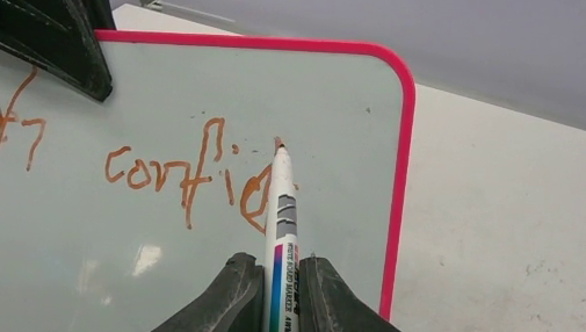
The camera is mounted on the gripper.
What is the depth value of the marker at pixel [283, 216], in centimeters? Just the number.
16.1

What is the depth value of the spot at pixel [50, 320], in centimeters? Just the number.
28.0

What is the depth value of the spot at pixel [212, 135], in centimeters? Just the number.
27.2

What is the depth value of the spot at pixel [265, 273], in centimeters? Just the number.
13.8

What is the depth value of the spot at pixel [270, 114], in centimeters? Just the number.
26.6

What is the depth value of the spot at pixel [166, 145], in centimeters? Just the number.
27.8

